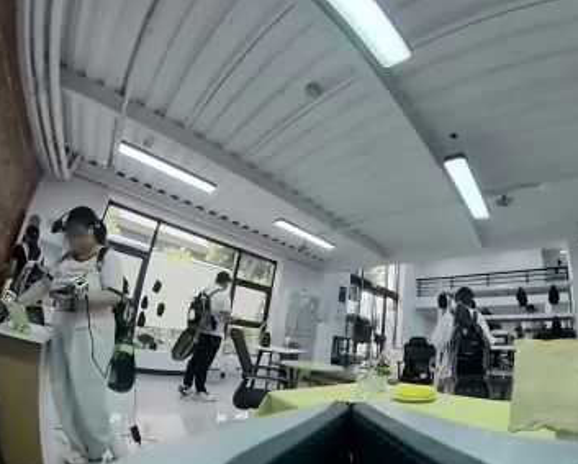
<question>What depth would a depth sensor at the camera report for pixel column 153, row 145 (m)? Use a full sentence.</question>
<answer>Measured from the camera, pixel column 153, row 145 is 3.13 meters away.</answer>
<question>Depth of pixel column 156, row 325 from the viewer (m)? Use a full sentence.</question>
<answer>Pixel column 156, row 325 lies at roughly 4.07 meters from the camera.</answer>
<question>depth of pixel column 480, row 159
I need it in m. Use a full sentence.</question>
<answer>The distance from the camera to pixel column 480, row 159 comes out to 2.10 meters.</answer>
